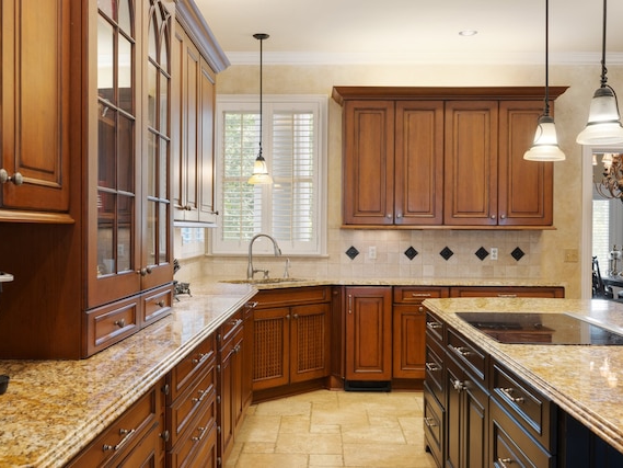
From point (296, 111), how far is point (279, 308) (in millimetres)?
1813

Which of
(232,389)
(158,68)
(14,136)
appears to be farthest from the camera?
(232,389)

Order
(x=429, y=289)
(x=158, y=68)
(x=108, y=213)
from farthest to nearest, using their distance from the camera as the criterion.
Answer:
1. (x=429, y=289)
2. (x=158, y=68)
3. (x=108, y=213)

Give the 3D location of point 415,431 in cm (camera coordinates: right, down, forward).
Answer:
(67, 127, 382)

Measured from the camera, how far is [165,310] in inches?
105

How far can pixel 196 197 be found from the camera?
3.66 m

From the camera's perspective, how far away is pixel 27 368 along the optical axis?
1.72 m

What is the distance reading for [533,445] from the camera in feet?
5.72

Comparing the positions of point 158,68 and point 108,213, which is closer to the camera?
point 108,213

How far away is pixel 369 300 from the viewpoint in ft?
15.3

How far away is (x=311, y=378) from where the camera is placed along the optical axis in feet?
15.2

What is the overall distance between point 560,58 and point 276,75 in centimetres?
247

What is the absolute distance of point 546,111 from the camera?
2939 millimetres

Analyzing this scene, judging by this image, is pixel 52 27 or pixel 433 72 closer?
pixel 52 27

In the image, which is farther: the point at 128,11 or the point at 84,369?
the point at 128,11

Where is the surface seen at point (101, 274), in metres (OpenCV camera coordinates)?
(-0.68, 0.13, 1.92)

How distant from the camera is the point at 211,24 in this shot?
451 cm

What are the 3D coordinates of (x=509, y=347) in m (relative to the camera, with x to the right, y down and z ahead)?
(0.68, 0.39, 2.05)

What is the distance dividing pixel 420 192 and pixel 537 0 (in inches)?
64.1

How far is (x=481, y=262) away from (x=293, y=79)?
229 centimetres

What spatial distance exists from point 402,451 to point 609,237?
25.0ft

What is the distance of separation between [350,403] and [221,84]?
2.89 meters

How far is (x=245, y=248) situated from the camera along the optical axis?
519 centimetres
